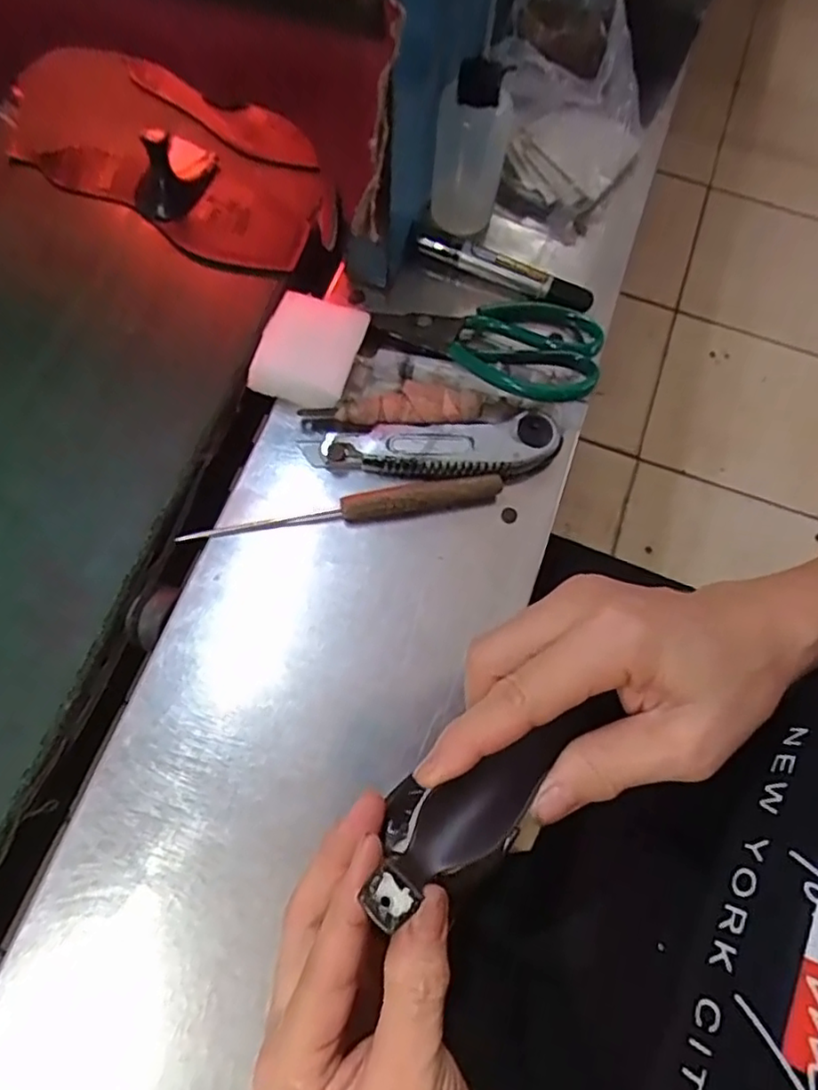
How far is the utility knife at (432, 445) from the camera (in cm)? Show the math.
Opposite edges: (311, 463), (562, 437)
Actual size parallel to the image plane: about 16.3 cm
Size in the image = sqrt((562 - 311)^2 + (463 - 437)^2) = 252 px
Focal length: about 650 px
Depth = focal length * actual size / size in the image = 650 * 16.3 / 252 = 42.0 cm
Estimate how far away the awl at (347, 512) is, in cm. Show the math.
Opposite edges: (177, 537), (502, 483)
Actual size parallel to the image plane: about 20.5 cm
Size in the image = sqrt((502 - 177)^2 + (537 - 483)^2) = 329 px
Depth = focal length * actual size / size in the image = 650 * 20.5 / 329 = 40.5 cm
